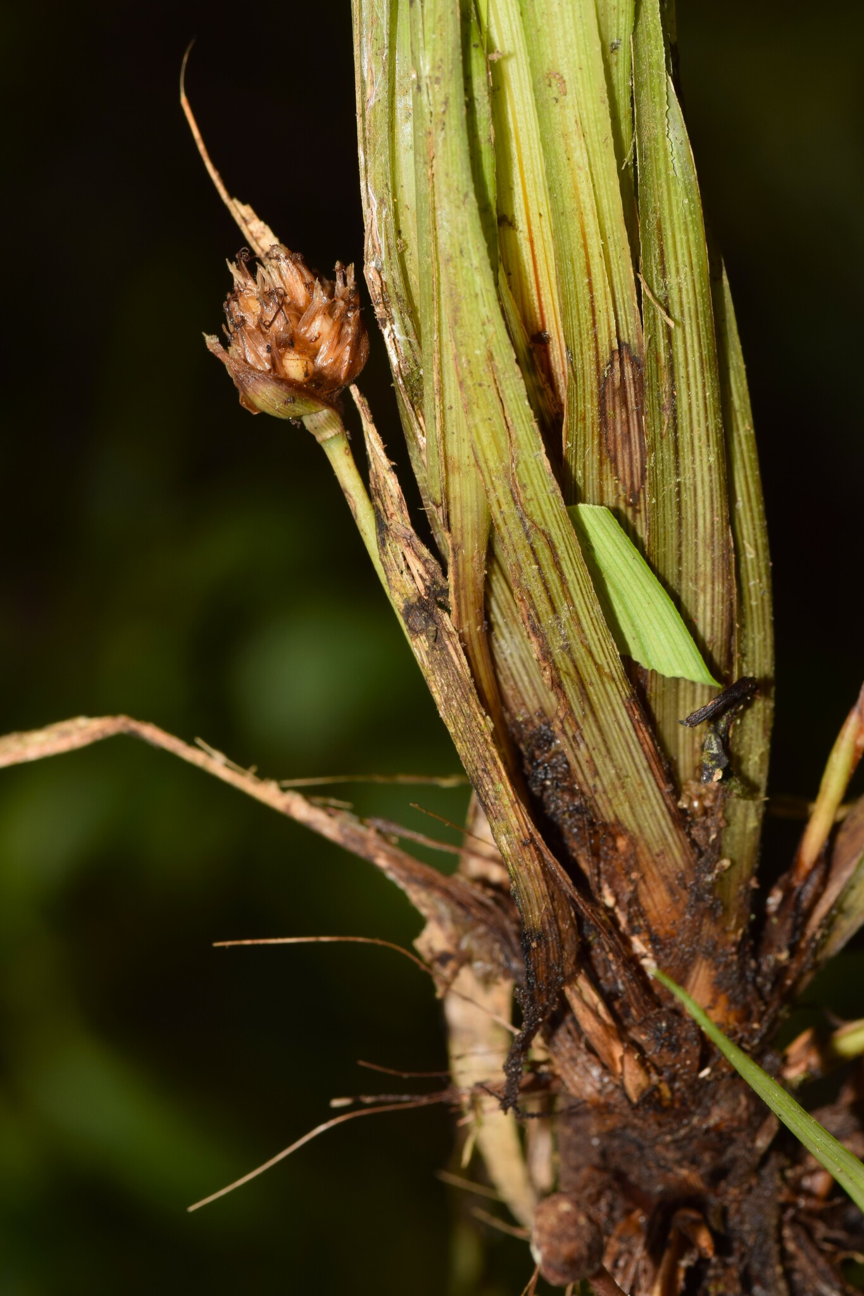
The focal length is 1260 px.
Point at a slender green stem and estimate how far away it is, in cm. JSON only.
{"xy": [347, 478], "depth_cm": 8.5}
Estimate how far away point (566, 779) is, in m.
0.089
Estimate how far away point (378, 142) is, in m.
0.078
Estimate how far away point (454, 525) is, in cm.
8.1
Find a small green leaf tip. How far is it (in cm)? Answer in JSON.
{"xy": [635, 599], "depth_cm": 8.3}
